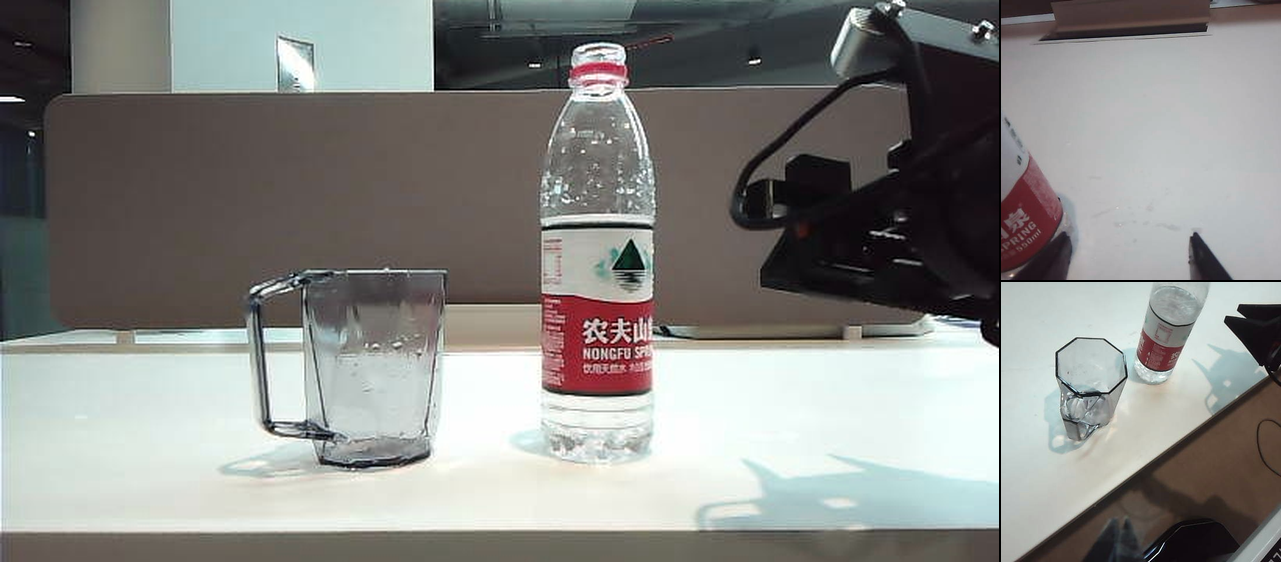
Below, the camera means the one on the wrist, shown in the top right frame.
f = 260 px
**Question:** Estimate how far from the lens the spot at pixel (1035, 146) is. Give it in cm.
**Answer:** About 31.8 cm.

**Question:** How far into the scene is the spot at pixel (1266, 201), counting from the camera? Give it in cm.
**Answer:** About 20.8 cm.

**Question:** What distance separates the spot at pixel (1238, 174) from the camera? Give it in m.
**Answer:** About 0.233 m.

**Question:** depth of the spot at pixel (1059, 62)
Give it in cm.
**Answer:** About 49.8 cm.

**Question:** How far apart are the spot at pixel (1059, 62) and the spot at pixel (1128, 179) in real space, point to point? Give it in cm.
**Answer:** About 33.5 cm.

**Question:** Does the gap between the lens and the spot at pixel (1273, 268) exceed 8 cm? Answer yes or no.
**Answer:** Yes.

